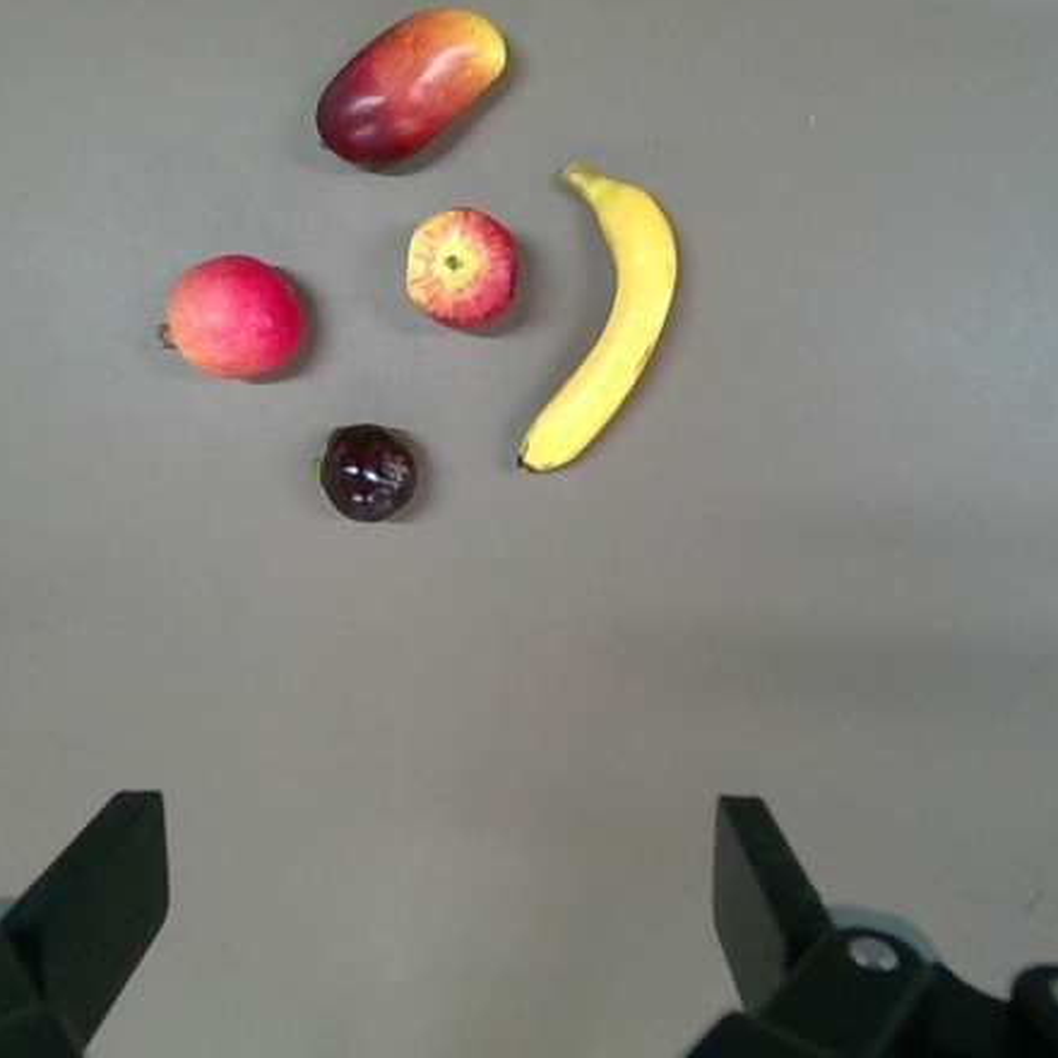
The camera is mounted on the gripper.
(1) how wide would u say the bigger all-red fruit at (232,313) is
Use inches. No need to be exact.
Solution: 3 in
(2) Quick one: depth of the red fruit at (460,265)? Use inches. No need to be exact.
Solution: 21 in
